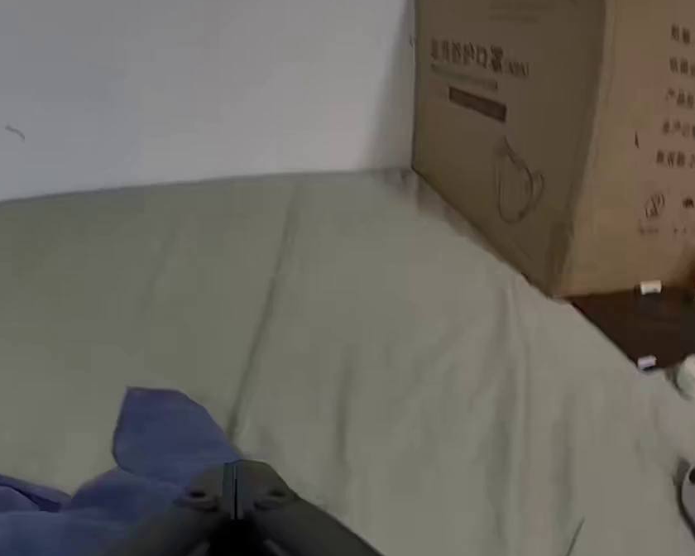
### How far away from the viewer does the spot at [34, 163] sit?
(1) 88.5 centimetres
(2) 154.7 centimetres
(1) 88.5 centimetres

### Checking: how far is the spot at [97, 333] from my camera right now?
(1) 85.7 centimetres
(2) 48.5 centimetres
(2) 48.5 centimetres

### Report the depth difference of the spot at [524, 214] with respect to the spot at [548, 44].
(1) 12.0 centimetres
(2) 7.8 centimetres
(1) 12.0 centimetres

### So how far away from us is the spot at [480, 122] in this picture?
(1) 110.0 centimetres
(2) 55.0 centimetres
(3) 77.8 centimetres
(3) 77.8 centimetres

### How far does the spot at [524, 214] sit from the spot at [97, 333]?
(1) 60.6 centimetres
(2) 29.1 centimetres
(1) 60.6 centimetres

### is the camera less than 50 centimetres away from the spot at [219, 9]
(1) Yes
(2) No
(2) No

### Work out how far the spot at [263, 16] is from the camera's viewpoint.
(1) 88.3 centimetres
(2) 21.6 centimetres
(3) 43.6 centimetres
(1) 88.3 centimetres

